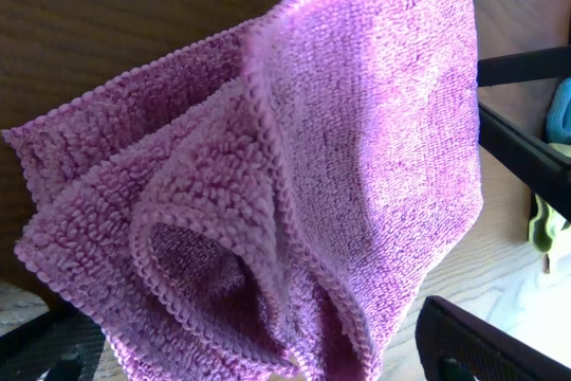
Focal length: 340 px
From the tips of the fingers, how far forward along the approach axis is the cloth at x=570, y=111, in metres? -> about 0.287 m
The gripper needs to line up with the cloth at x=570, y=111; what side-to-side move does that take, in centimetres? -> 32.8 cm to the right
